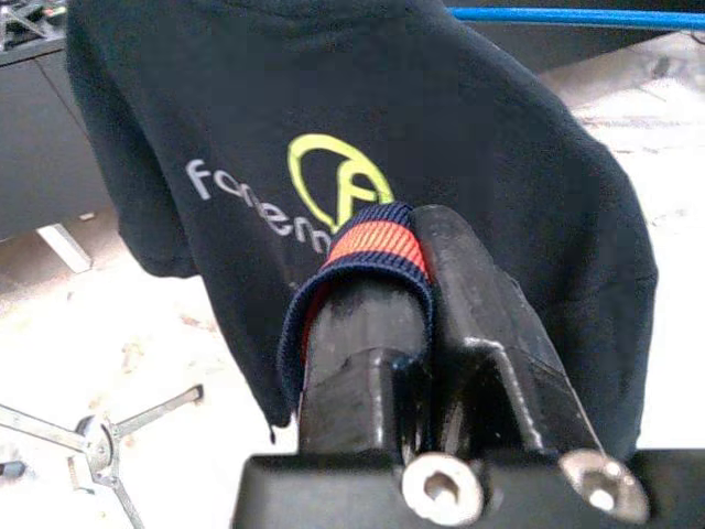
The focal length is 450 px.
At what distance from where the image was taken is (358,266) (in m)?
0.065

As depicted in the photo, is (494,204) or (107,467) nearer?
(494,204)

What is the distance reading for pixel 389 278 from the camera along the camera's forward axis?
0.064 meters

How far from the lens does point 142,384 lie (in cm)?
92.3

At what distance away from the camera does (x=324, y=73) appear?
0.631ft

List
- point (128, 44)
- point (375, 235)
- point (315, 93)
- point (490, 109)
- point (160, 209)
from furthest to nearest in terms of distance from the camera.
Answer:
point (160, 209) > point (128, 44) > point (315, 93) > point (490, 109) > point (375, 235)

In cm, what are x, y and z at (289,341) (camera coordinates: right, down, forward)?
(-1.0, 1.2, 6.8)

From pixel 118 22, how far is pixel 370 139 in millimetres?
185

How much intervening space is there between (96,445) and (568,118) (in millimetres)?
629

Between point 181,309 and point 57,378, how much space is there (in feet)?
0.945

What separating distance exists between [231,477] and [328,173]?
72.4 centimetres

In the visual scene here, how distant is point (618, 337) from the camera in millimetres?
171

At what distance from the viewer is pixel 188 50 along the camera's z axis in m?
0.245

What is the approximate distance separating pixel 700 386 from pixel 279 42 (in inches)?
36.11

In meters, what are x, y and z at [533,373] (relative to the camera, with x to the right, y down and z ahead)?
(0.024, 0.015, 0.059)

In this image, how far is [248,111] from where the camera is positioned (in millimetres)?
250

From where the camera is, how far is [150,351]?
976mm

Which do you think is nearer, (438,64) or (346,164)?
(438,64)

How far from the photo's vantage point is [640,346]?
0.566ft

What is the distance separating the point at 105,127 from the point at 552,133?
33.8cm

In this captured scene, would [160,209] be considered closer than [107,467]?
Yes

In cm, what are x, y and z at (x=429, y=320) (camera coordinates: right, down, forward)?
(1.1, 0.8, 6.3)

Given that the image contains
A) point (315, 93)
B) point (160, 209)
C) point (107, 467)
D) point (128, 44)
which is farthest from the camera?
point (107, 467)
